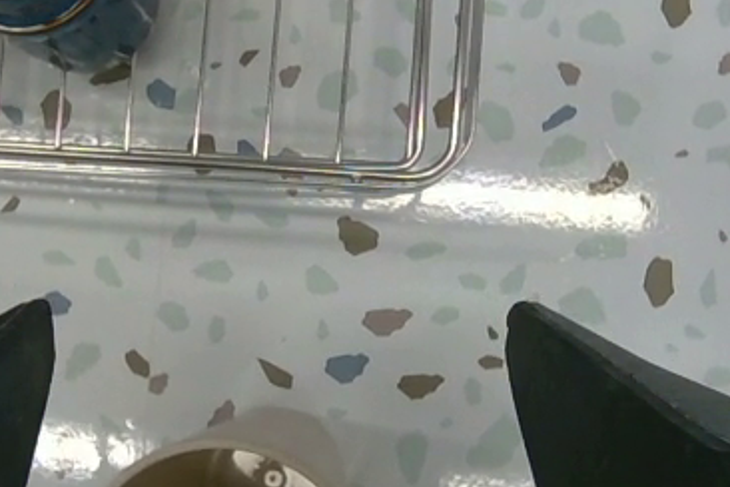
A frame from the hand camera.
1. Answer right or left: which side of the rack at column 312, row 56 is the gripper on in the image?
left
2. Quick check: if the gripper pushes 0.1 m straight ahead, do the fingertips stop short of the rack at column 312, row 56? Answer yes or no.
yes
